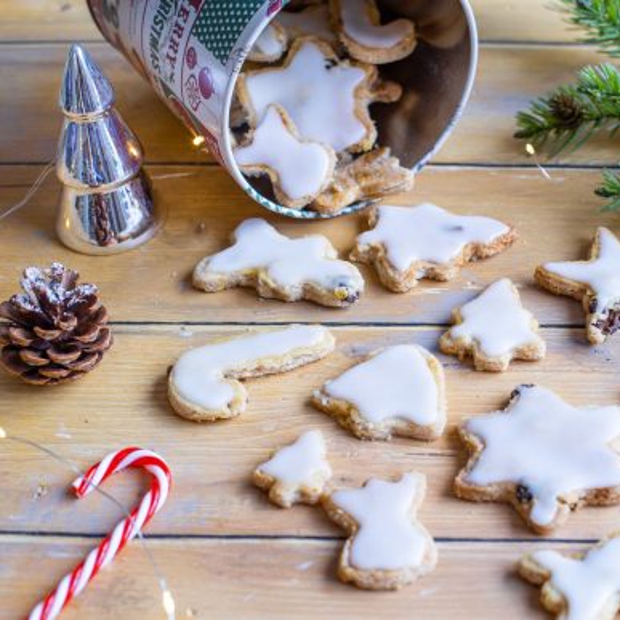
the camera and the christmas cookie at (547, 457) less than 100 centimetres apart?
Yes
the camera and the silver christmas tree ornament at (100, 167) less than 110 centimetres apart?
Yes
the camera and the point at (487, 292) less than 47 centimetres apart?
No
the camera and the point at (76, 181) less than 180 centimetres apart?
Yes
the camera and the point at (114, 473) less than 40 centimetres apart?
No
